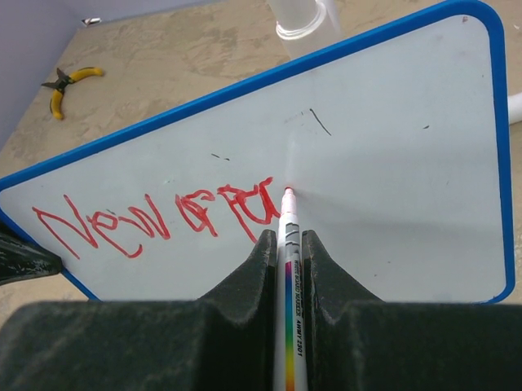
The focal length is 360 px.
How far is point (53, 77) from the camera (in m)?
0.699
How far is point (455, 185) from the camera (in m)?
0.194
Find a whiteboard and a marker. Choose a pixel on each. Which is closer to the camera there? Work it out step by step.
Whiteboard: pixel (368, 125), depth ≈ 17.6 cm
Marker: pixel (289, 352), depth ≈ 9.5 cm
Comparison: 9.5 < 17.6
Closer: marker
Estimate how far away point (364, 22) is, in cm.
46.5
